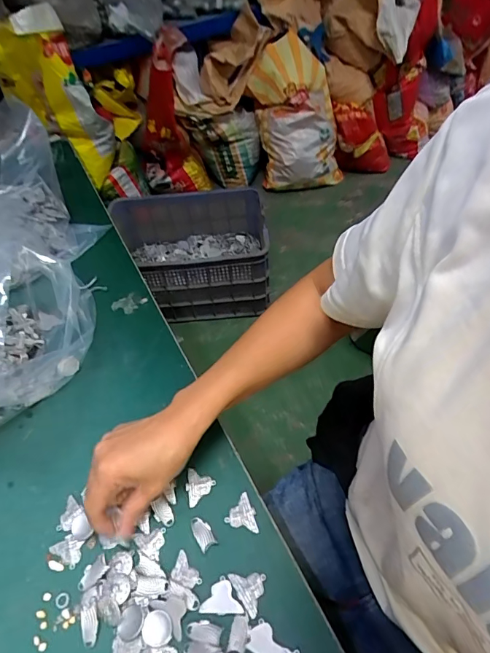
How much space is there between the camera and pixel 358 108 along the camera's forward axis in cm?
171.1

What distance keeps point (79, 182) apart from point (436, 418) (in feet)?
2.50

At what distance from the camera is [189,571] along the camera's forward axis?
36.2cm

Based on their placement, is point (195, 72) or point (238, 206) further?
point (195, 72)

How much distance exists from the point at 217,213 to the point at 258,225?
158mm

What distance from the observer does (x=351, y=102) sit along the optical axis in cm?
169.4

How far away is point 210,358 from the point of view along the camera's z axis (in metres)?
1.54

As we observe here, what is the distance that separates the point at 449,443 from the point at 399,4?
71.36 inches

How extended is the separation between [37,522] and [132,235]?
119.1cm

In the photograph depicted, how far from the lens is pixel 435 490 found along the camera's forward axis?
23.2 centimetres

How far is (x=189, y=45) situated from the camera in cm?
163.4

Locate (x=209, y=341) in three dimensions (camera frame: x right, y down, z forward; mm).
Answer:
(-127, 54, 1520)

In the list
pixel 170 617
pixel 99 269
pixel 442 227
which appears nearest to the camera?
pixel 442 227

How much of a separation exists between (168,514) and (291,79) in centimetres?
167.6

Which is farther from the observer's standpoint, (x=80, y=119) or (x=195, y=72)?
(x=195, y=72)

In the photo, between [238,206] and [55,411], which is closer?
[55,411]

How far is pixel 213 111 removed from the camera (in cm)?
178.6

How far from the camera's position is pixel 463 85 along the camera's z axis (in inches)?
82.81

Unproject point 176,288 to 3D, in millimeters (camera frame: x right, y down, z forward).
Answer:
(-221, -122, 1367)

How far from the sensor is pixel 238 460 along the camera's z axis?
0.41m

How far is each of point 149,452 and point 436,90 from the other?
2.18 metres

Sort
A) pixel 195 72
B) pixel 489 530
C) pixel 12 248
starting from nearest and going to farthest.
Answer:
pixel 489 530
pixel 12 248
pixel 195 72

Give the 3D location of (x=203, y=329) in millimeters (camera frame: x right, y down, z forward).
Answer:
(-149, 12, 1499)
